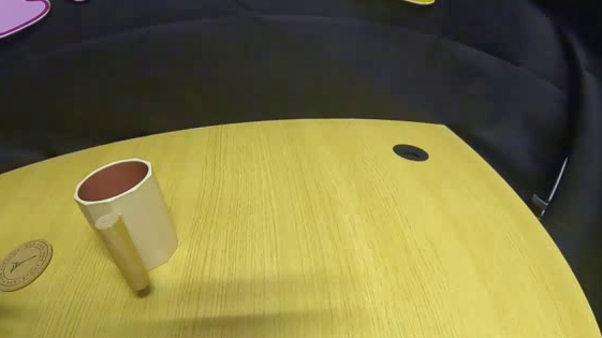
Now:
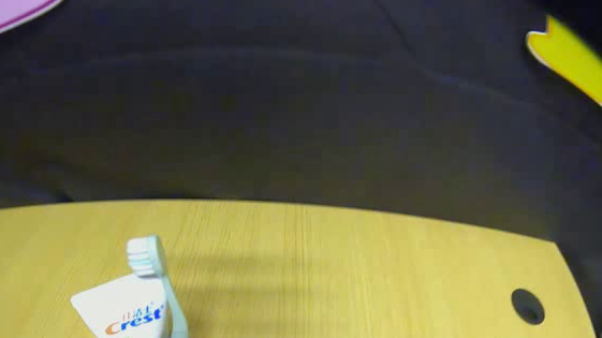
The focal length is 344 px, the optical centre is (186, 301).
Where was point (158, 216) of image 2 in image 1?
[118, 150]
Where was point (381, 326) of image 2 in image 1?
[276, 172]
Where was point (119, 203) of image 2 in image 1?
[90, 150]
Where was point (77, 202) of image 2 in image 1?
[60, 155]
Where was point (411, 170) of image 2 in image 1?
[284, 83]
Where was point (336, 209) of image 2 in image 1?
[244, 125]
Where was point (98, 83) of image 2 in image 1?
[69, 61]
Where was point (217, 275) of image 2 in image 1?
[159, 168]
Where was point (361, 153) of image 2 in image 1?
[243, 79]
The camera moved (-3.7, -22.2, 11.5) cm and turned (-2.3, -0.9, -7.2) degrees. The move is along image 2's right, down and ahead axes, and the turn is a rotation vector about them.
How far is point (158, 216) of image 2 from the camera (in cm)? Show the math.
Match in image 1: (118, 150)
Lens distortion: too large to triangulate
Depth by eye ≈ 44.4 cm
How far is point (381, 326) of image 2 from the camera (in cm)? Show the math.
Match in image 1: (276, 172)
Lens distortion: too large to triangulate
Depth by eye ≈ 29.4 cm
